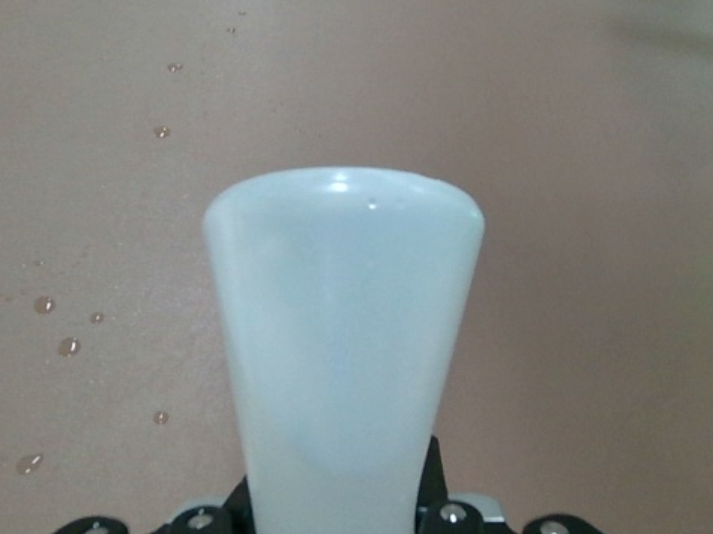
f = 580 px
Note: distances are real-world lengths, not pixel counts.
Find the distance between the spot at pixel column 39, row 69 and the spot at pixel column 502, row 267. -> about 14.3 inches
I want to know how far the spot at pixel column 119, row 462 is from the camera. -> about 12.4 inches
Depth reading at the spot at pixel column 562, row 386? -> about 14.4 inches
